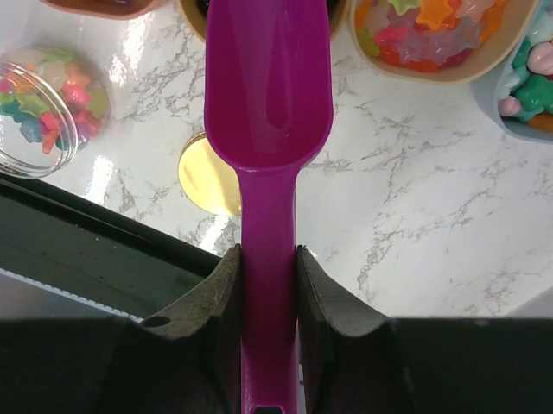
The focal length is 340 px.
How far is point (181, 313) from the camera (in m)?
0.078
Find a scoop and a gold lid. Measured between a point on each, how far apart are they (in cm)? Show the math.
Scoop: at (268, 47), depth ≈ 11.4 cm
Gold lid: at (208, 180), depth ≈ 30.3 cm
Gap in the image plane ≈ 6.5 cm
Depth gap = 30.3 - 11.4 = 18.9 cm
Distance = sqrt(gap in the image plane^2 + depth gap^2) = sqrt(6.5^2 + 18.9^2) = 20.0 cm
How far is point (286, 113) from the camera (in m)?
0.113
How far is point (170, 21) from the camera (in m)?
0.241
